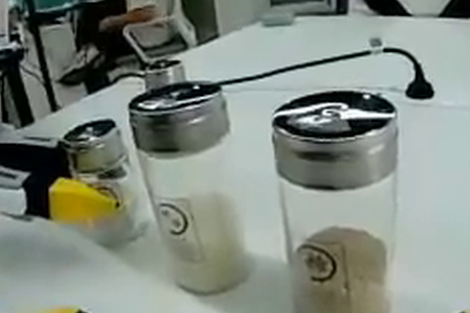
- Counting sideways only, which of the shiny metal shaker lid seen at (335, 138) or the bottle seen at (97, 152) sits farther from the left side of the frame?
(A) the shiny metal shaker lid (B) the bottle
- A
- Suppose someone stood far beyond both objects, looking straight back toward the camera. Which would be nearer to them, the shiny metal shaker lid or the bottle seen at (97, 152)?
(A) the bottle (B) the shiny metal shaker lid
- A
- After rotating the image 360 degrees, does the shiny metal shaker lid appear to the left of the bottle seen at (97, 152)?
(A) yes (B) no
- B
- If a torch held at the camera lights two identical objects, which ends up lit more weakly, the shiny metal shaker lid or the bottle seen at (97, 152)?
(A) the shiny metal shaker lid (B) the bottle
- B
